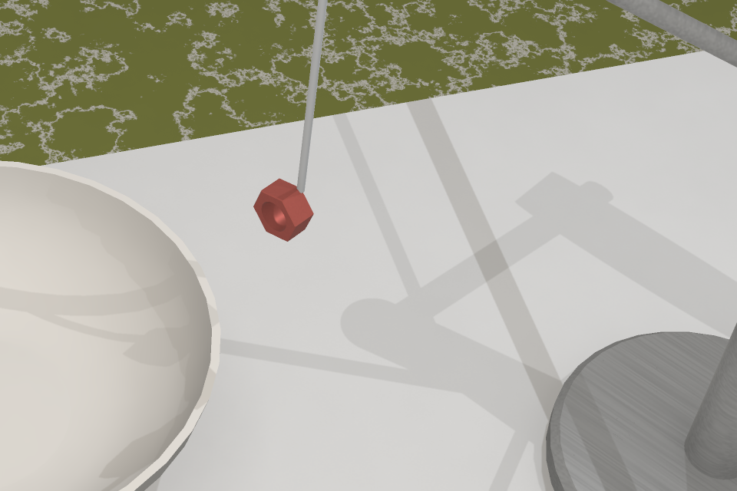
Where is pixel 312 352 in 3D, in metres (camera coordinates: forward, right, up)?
(0.577, -0.021, -0.041)

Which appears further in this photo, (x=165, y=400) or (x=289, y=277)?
(x=289, y=277)

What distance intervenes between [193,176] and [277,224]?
171 mm

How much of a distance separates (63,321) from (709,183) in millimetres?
295

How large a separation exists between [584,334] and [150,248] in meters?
0.18

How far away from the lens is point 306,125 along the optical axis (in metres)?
0.45

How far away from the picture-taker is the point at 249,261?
1.990 ft

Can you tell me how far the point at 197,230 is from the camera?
24.22 inches

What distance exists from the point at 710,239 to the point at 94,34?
3.866 ft

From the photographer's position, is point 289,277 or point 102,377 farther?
point 289,277

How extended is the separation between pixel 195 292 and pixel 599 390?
156 millimetres

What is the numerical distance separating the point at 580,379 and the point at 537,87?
0.625ft

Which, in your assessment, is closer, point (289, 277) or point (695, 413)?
point (695, 413)

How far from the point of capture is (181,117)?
162.3 cm

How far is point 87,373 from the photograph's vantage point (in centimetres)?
55.1

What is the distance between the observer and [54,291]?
1.863 feet

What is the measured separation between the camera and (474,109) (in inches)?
27.20

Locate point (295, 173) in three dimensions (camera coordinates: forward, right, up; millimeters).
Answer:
(646, -32, 31)

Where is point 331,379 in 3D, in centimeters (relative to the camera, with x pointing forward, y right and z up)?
(56.8, -1.4, -5.1)

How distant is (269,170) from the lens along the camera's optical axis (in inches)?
25.41

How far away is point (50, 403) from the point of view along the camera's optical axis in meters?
0.54
